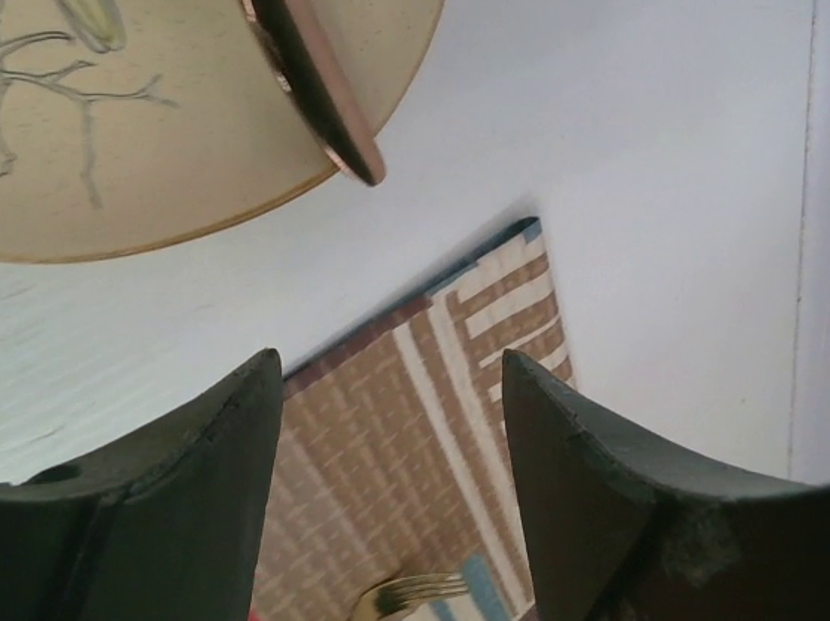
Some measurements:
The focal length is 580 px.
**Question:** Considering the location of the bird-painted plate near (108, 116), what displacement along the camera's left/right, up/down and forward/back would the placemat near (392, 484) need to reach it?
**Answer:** Left 0.076 m / up 0.136 m / back 0.112 m.

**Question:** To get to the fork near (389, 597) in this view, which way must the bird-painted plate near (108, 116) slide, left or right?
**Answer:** Right.

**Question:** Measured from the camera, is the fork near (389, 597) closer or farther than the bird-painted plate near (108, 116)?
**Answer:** Farther.

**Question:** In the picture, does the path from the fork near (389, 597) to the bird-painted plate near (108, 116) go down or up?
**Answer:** Up.

